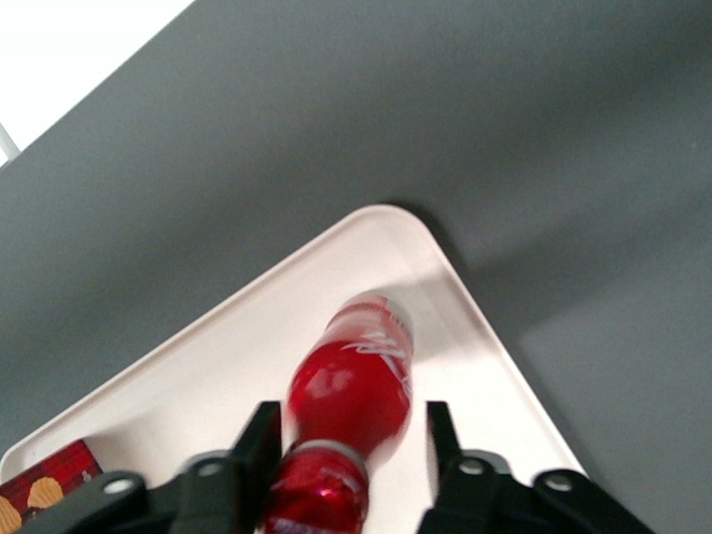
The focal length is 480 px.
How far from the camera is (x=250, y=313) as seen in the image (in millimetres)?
313

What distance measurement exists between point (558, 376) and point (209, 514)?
0.240 metres

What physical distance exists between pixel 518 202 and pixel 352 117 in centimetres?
11.0

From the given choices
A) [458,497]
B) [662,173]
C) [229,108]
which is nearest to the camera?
[458,497]

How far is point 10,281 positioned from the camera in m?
0.345

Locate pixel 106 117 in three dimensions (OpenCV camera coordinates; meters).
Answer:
(-0.162, -0.097, 0.316)

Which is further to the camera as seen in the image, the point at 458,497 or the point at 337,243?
the point at 337,243

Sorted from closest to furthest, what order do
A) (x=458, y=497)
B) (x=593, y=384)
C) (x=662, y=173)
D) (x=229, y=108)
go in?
(x=458, y=497) < (x=662, y=173) < (x=593, y=384) < (x=229, y=108)

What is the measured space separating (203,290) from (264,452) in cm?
20.1

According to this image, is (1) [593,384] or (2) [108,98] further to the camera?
(2) [108,98]

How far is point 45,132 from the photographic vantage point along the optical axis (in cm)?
32.5

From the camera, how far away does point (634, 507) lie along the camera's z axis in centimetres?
28.4

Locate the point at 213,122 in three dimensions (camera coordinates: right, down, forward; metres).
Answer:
(-0.089, -0.091, 0.303)

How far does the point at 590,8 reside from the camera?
255mm

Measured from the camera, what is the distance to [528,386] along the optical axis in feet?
0.927

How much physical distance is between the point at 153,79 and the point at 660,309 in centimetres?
33.8

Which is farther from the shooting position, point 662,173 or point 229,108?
point 229,108

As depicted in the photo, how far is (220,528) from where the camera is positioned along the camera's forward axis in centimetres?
9.6

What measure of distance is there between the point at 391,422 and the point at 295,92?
0.211 meters

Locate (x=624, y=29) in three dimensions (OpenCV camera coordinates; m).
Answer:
(0.147, -0.131, 0.252)

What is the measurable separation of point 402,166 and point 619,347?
0.167 meters

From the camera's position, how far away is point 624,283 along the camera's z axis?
26.9cm

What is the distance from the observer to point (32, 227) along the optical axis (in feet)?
1.103
